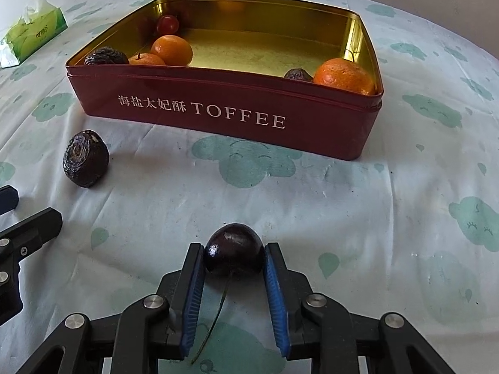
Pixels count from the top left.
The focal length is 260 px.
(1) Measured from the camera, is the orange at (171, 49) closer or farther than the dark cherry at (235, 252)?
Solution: farther
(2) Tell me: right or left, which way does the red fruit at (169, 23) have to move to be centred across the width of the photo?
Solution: right
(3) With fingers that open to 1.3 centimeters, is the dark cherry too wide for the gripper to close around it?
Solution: yep
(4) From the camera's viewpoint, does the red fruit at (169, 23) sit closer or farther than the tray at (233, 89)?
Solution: farther
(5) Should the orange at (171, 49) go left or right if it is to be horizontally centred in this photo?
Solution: right
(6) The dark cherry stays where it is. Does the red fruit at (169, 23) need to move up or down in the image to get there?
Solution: down
